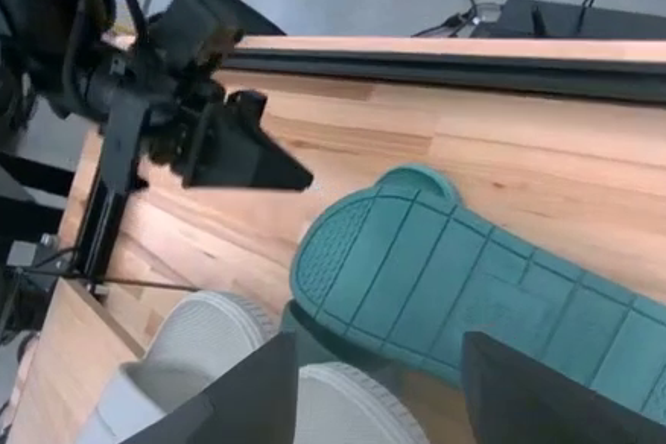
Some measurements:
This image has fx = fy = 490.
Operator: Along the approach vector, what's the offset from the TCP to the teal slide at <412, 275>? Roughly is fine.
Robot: about 17 cm
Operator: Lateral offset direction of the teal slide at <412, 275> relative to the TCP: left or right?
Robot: right
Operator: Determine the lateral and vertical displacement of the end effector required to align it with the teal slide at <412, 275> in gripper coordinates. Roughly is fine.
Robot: right 3 cm, then down 5 cm
